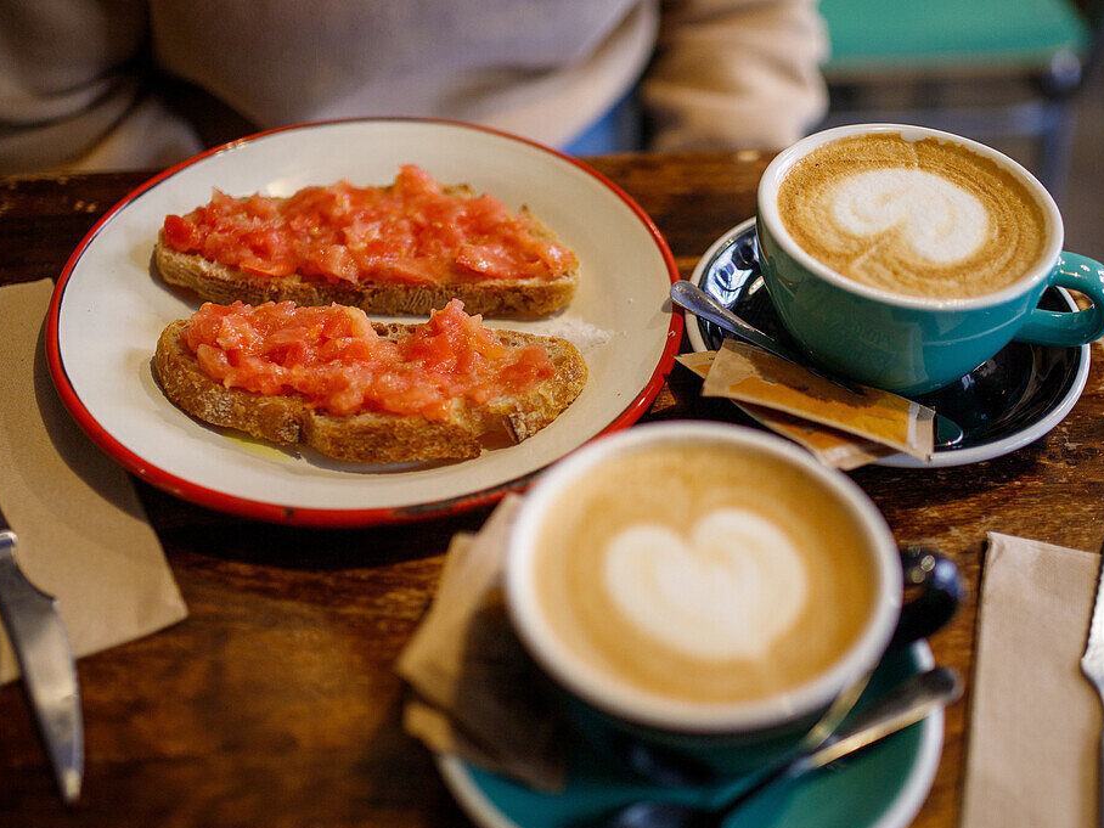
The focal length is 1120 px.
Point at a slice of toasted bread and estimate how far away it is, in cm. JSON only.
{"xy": [373, 427], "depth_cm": 43.7}
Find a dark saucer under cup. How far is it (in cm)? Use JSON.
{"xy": [968, 400], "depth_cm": 44.8}
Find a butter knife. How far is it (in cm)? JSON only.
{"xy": [7, 574], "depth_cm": 38.0}
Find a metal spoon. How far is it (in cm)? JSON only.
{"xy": [705, 824], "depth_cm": 31.8}
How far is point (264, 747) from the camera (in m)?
0.352
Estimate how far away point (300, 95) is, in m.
0.593
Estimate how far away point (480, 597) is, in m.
0.342
